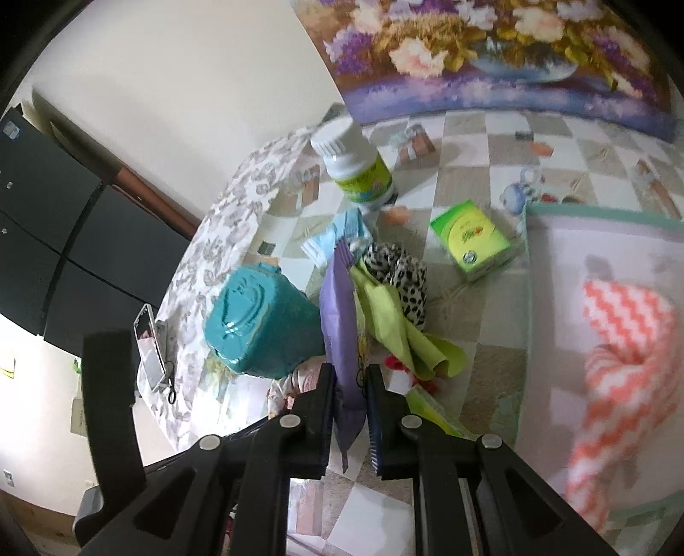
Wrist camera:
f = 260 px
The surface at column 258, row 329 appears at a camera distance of 175 mm.
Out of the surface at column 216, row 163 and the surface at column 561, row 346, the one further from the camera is the surface at column 216, row 163.
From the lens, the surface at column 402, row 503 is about 153 mm away.
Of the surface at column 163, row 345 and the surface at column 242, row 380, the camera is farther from the surface at column 163, row 345.
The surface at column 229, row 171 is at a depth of 810 mm.
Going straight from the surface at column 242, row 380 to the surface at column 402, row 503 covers 214 mm.
